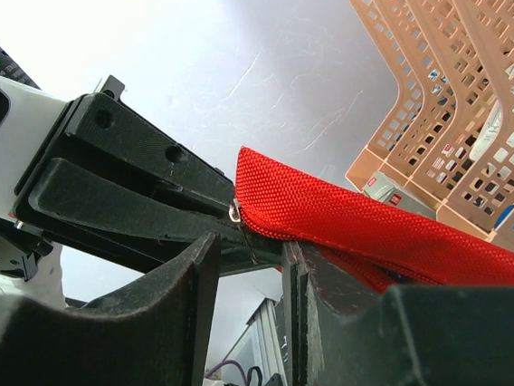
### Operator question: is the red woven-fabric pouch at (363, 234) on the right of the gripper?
Yep

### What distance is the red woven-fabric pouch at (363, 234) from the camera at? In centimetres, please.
12.1 cm

